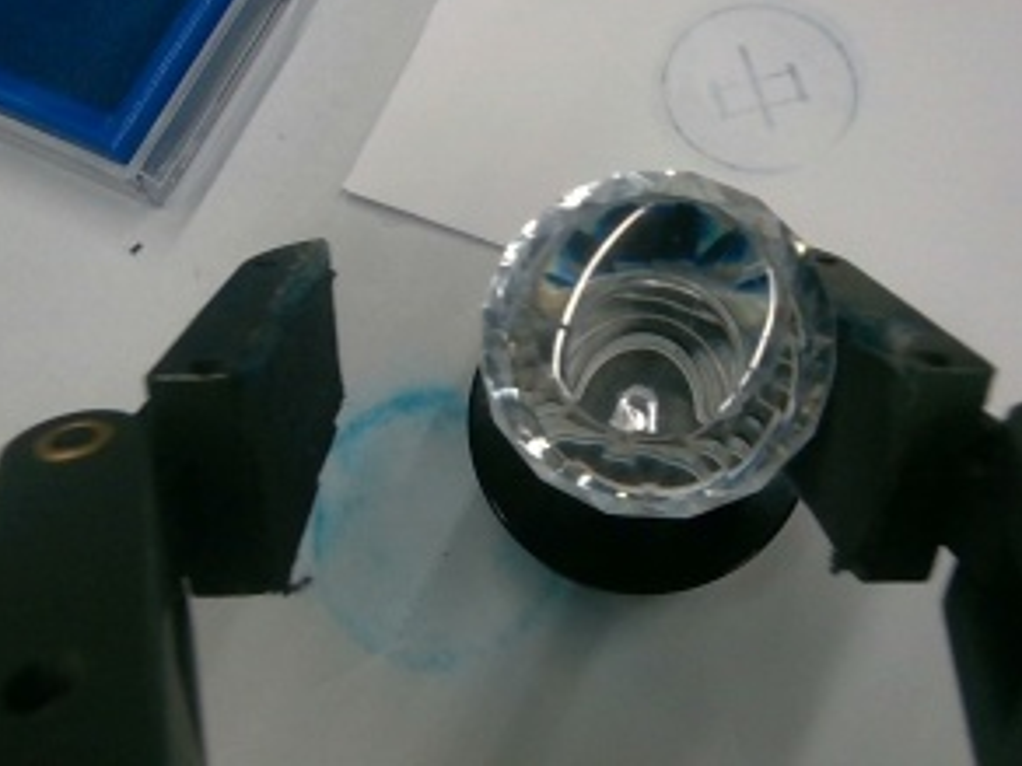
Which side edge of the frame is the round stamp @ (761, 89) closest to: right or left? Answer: right
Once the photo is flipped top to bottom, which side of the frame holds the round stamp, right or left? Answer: right
